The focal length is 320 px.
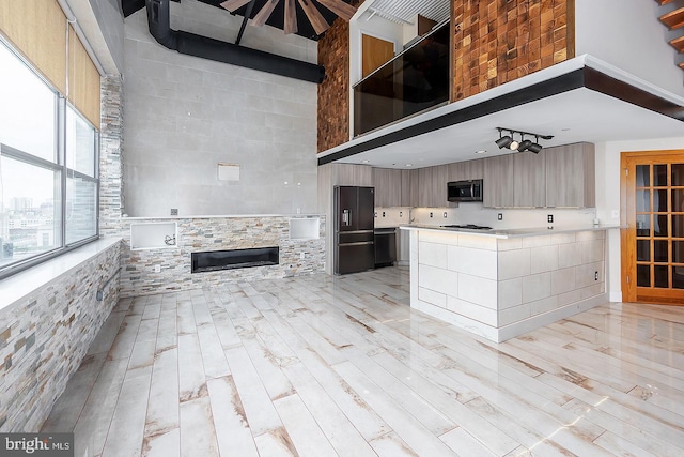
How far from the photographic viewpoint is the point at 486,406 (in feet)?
7.36

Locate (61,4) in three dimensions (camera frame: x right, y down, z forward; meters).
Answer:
(-2.60, -2.07, 2.97)

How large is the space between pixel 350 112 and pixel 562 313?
447 cm

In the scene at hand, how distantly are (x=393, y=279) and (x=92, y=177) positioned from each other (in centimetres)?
515

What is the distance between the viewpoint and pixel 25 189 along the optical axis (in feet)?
8.00

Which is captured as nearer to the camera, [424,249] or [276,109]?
[424,249]

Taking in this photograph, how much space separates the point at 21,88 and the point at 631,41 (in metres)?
5.02

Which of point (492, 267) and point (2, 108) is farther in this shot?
point (492, 267)

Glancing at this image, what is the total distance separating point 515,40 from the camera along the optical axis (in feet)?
9.65

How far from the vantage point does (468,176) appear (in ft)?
21.3

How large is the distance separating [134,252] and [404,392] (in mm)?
4816

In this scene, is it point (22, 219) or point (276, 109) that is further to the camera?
point (276, 109)

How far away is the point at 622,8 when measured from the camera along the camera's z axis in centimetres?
282

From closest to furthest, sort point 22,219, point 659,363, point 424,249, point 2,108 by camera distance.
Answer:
point 2,108, point 22,219, point 659,363, point 424,249

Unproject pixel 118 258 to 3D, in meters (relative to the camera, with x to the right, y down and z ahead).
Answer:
(-3.44, 0.46, 4.92)

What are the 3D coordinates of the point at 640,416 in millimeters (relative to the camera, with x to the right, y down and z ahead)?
(1976, 1244, 2121)

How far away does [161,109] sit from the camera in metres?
5.65

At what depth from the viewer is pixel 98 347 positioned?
3242 mm

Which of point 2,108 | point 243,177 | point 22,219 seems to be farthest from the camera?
point 243,177

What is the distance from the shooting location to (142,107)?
551cm

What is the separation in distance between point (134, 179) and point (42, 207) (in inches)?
115

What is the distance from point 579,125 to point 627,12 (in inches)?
47.8

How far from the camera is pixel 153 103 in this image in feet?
18.3
